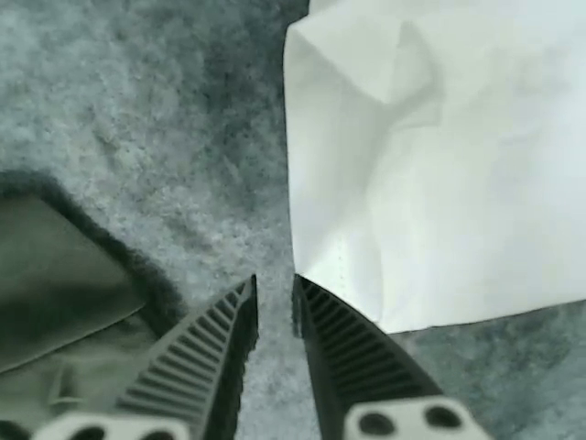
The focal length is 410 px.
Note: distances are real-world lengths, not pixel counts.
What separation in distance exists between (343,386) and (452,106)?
89mm

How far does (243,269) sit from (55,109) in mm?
75

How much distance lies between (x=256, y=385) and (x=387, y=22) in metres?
0.149

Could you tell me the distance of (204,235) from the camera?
138mm

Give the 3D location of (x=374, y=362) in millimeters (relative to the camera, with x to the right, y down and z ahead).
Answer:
(17, 29, 85)

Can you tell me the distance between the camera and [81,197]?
4.92 inches

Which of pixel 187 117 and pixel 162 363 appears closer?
pixel 162 363

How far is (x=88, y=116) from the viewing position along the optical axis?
113 mm

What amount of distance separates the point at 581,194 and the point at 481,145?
0.047 metres

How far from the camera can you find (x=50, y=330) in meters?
0.123

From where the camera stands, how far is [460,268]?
0.158 metres

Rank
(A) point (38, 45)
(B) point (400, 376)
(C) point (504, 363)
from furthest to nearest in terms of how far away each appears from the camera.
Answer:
(C) point (504, 363) → (A) point (38, 45) → (B) point (400, 376)

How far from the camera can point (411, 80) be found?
0.390ft

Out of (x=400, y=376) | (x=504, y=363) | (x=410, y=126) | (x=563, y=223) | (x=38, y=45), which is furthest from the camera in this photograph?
(x=504, y=363)

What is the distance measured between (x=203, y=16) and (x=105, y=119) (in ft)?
0.127

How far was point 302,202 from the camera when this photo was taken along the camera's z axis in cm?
13.6

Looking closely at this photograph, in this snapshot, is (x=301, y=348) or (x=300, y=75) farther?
(x=301, y=348)

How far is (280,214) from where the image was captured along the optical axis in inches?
5.41

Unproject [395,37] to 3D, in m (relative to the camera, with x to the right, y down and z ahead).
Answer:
(0.028, -0.050, 0.112)

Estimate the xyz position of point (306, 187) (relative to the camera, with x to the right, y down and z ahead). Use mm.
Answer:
(5, -11, 133)

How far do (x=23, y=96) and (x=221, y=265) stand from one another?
76mm

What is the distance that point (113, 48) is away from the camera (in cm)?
10.5

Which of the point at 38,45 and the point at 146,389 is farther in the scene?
the point at 38,45
